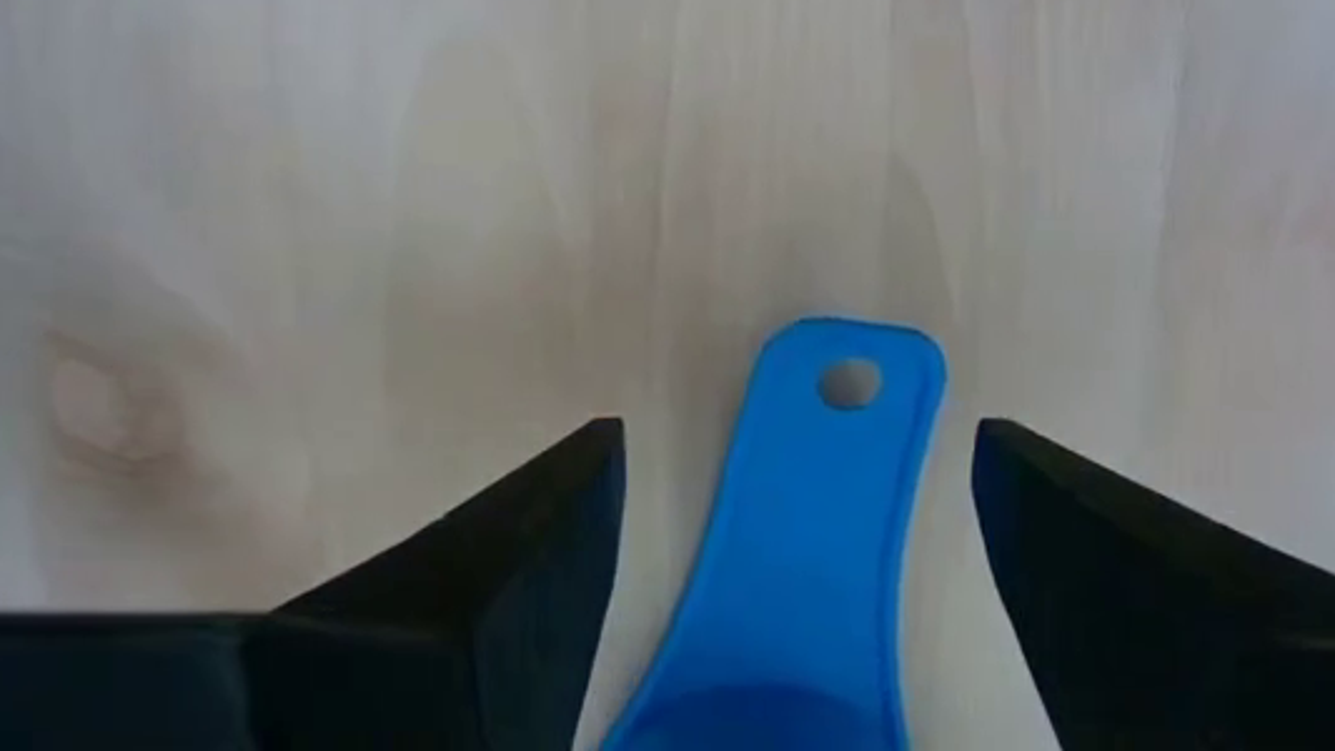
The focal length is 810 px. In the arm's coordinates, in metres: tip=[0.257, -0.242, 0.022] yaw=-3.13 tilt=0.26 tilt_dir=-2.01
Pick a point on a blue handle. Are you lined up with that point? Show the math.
Blue handle: at (845, 384)
Going straight down, the gripper lands at: (765, 408)
Gap right in the picture ≈ 0.014 m
Gap up in the picture ≈ 0.004 m
Picture right, in the arm's axes = (cos(yaw), sin(yaw)) = (cos(-3.13), sin(-3.13)) = (-1.000, -0.012)
Picture up, in the arm's axes = (-sin(yaw), cos(yaw)) = (0.012, -1.000)
Move = gap right × picture right + gap up × picture up = 0.014 × (-1.000, -0.012) + 0.004 × (0.012, -1.000) = (-0.014, -0.004) m
Target = tip + move = (0.257, -0.242) + (-0.014, -0.004) = (0.243, -0.246) m
Length of the move = √((-0.014)² + (-0.004)²) = 0.015 m
Lined up (within 0.02 m)? 0.015 < 0.02, so yes
